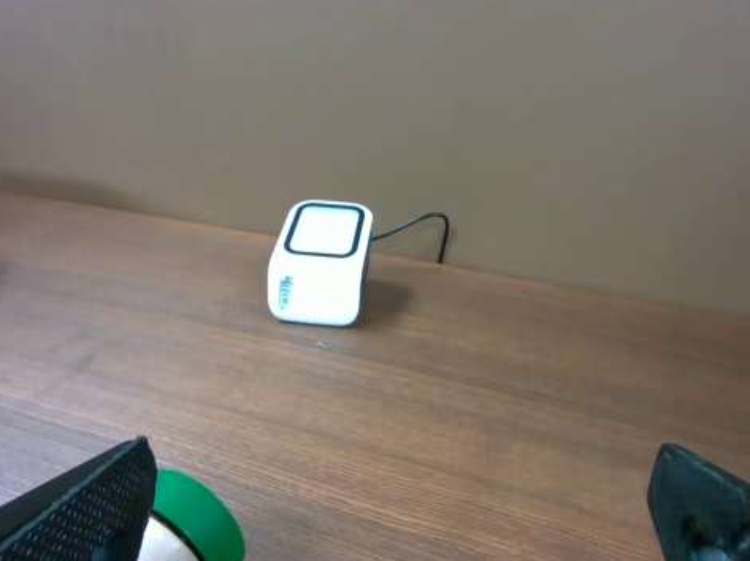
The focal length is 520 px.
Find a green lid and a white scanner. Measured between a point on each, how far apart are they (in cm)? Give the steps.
Green lid: pixel (191, 509), depth ~ 22.9 cm
White scanner: pixel (317, 270), depth ~ 48.0 cm
Gap in the image plane ~ 11.3 cm
Depth gap = 48.0 - 22.9 = 25.1 cm
Total distance = sqrt(gap in the image plane**2 + depth gap**2) = sqrt(11.3**2 + 25.1**2) = 27.5 cm
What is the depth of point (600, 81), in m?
0.52
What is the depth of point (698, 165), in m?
0.52
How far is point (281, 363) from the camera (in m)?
0.44
